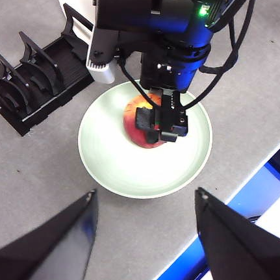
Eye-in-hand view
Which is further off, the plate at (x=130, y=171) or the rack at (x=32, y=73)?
I think the rack.

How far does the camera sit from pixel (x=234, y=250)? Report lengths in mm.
Roughly 88 mm.

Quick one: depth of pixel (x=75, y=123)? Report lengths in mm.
491 mm or so.

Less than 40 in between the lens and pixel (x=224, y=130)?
yes

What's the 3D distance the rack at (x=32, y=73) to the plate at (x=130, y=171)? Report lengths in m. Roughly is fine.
My estimate is 0.25 m.

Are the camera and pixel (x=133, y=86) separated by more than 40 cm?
yes

